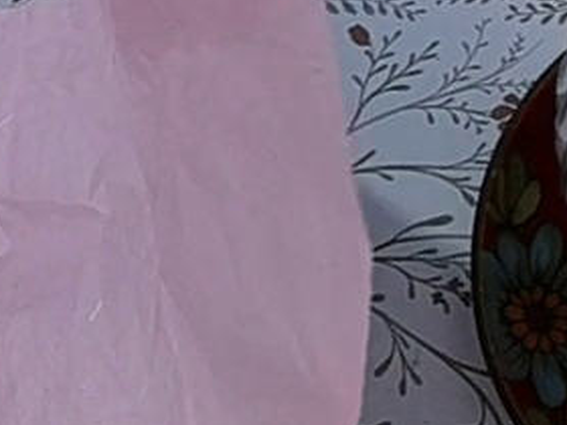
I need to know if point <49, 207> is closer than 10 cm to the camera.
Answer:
nope
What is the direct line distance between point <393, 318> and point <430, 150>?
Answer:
About 5.4 cm apart.
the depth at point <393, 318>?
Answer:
Around 19.9 cm.
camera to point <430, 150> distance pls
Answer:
The depth is 21.1 cm.
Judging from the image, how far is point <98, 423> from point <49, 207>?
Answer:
8.9 cm
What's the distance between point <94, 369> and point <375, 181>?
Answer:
The distance is about 11.7 cm.
